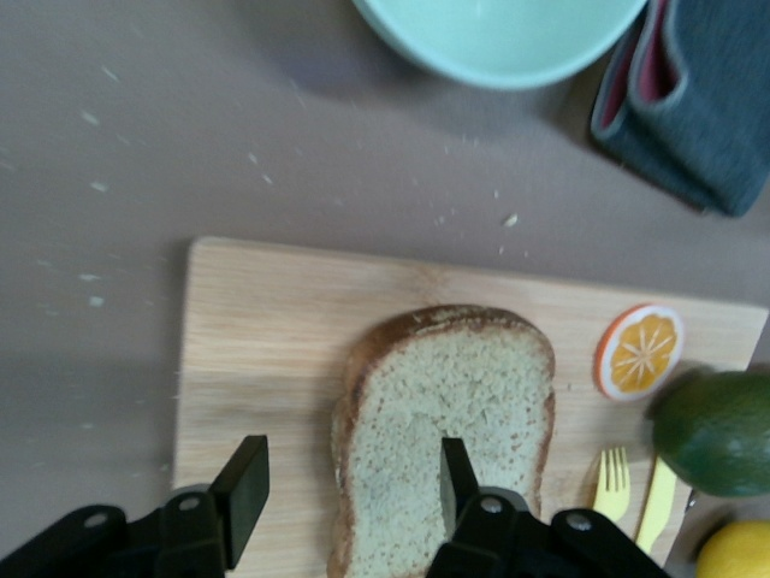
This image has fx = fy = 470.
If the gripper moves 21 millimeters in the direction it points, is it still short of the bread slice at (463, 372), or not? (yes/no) yes
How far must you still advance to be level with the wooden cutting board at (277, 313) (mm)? approx. 34 millimeters
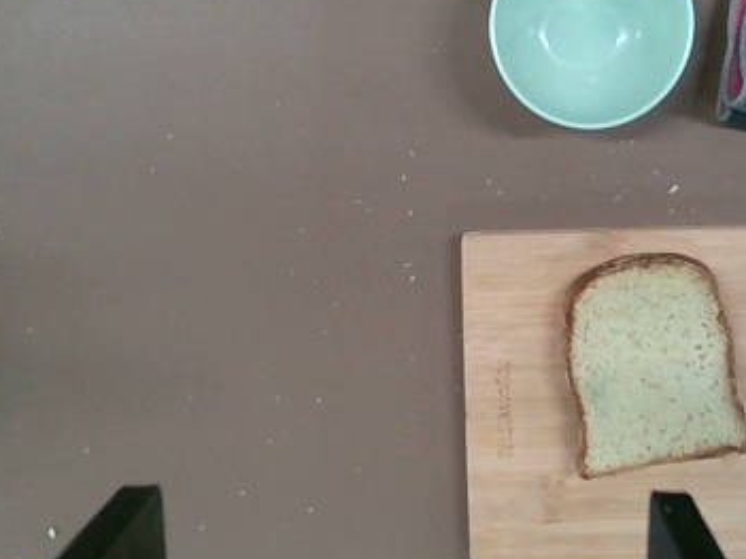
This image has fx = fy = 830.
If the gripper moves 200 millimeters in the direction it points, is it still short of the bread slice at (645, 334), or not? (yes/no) yes
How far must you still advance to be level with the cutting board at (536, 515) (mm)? approx. 384 millimeters
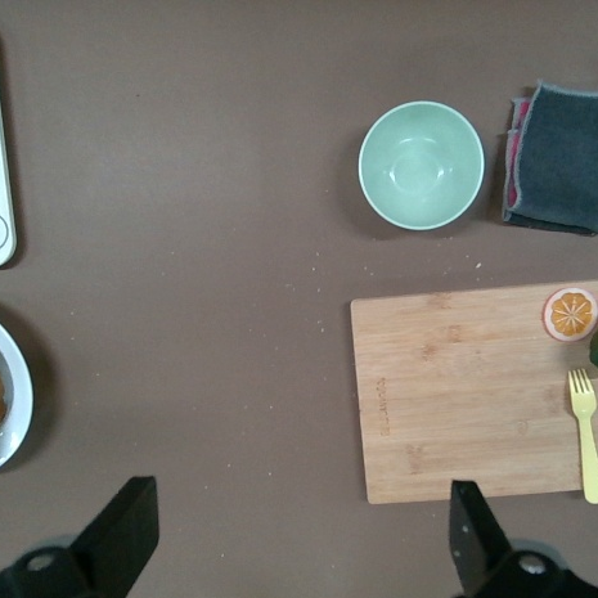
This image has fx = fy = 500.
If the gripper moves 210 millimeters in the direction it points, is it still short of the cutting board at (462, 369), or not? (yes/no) yes
